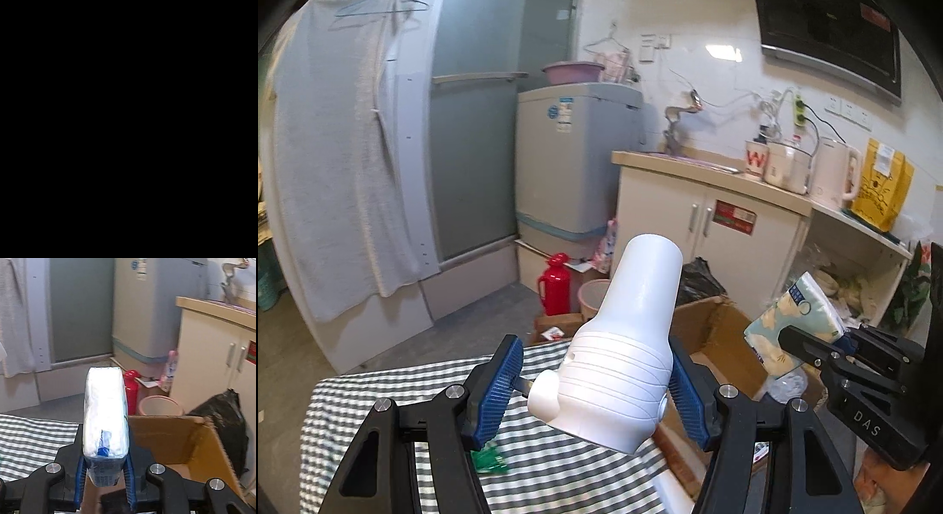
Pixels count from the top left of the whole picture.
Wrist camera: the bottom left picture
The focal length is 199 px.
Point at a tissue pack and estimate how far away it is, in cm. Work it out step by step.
Location: (104, 413)
Edges: (83, 427), (128, 427)
Apparent size = 128 − 83 = 45 px
Physical size ≈ 2.0 cm
Depth = focal length × physical size / apparent size = 199 × 2.0 / 45 = 8.8 cm
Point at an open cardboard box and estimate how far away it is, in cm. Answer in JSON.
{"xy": [194, 446], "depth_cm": 38.5}
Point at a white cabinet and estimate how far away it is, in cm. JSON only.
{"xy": [249, 368], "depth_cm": 61.5}
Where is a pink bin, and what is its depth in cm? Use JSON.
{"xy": [157, 406], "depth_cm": 109.3}
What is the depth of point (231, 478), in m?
0.233
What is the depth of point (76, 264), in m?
1.139
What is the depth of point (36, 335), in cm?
123.9
